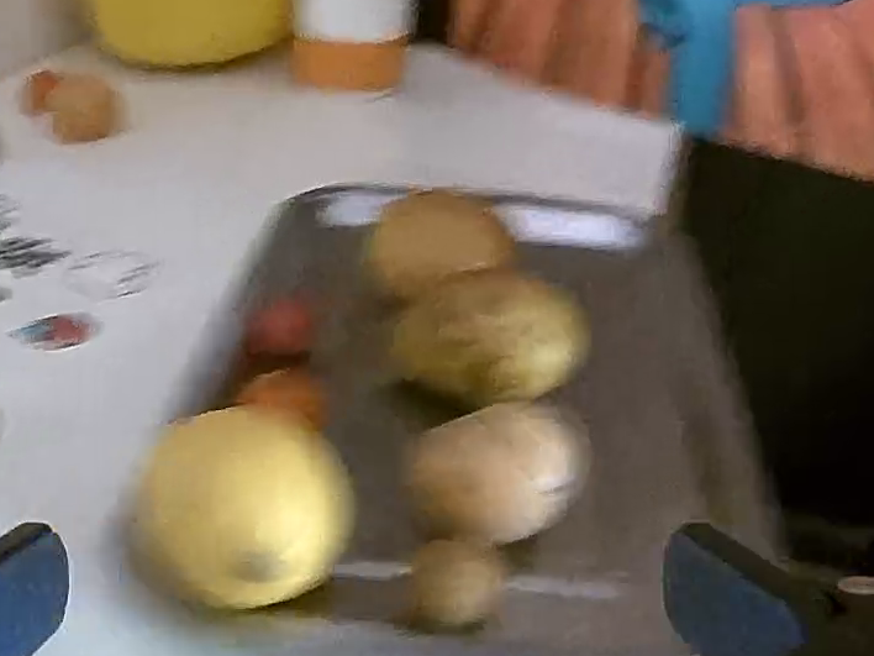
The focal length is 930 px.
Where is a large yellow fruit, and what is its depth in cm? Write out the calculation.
Pixel: (245, 507)
Endpoints: (241, 407), (241, 612)
Size in the image = 612 - 407 = 205 px
Physical size ≈ 5.6 cm
Depth = focal length * physical size / size in the image = 930 * 5.6 / 205 = 25.4 cm
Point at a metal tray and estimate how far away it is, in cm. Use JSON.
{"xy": [651, 349], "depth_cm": 38.3}
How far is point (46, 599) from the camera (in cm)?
11.5
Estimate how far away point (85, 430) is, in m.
0.318
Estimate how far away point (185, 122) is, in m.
0.585
